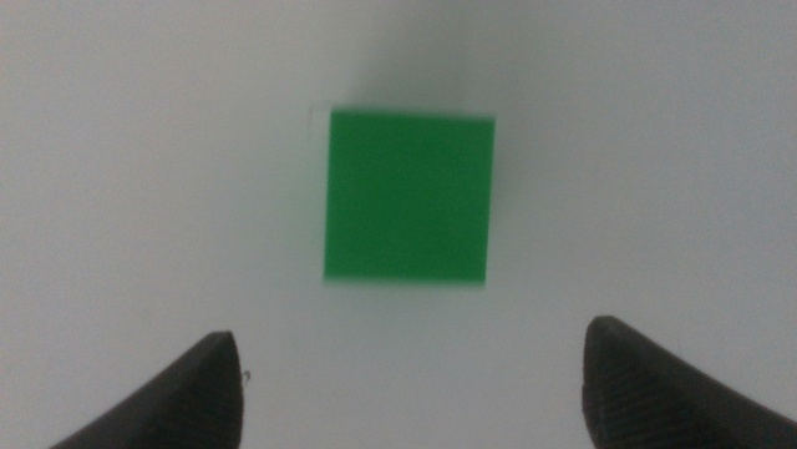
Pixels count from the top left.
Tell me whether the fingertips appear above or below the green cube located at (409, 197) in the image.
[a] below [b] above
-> a
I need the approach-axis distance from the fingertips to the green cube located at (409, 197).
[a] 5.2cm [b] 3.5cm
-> a
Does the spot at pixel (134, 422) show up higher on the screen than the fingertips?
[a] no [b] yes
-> a
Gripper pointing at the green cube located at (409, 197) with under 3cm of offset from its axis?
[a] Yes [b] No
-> a
